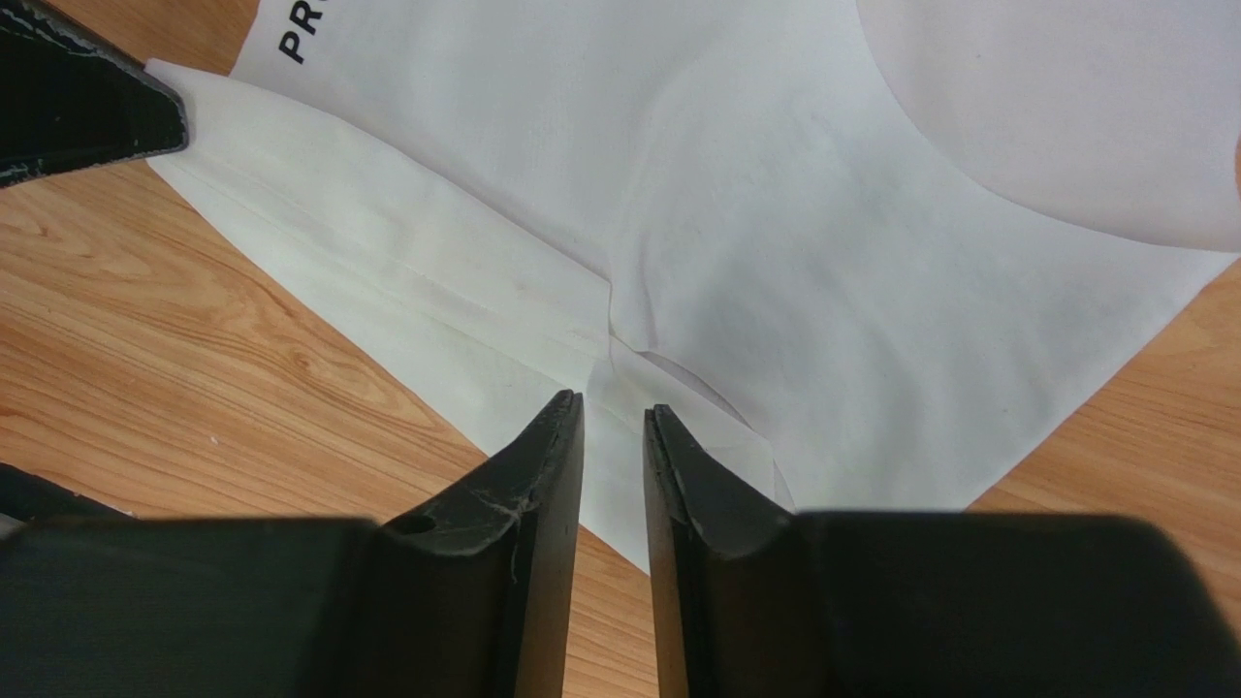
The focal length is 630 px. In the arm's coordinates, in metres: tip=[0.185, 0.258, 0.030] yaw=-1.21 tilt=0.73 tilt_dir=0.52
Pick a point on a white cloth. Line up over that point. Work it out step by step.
White cloth: pixel (679, 139)
Spot straight below the gripper: (620, 401)
Offset right in the picture: about 0.015 m
Offset up in the picture: about 0.066 m
Picture right, in the arm's axes = (cos(yaw), sin(yaw)) = (cos(-1.21), sin(-1.21)) = (0.353, -0.936)
Picture up, in the arm's axes = (-sin(yaw), cos(yaw)) = (0.936, 0.353)
Move = offset right * picture right + offset up * picture up = 0.015 * (0.353, -0.936) + 0.066 * (0.936, 0.353) = (0.067, 0.009) m
Goal = tip + move = (0.185, 0.258) + (0.067, 0.009) = (0.252, 0.267) m
Distance to move = sqrt(0.067^2 + 0.009^2) = 0.068 m
Lined up to begin with (within 0.02 m)? 0.068 >= 0.02, so no
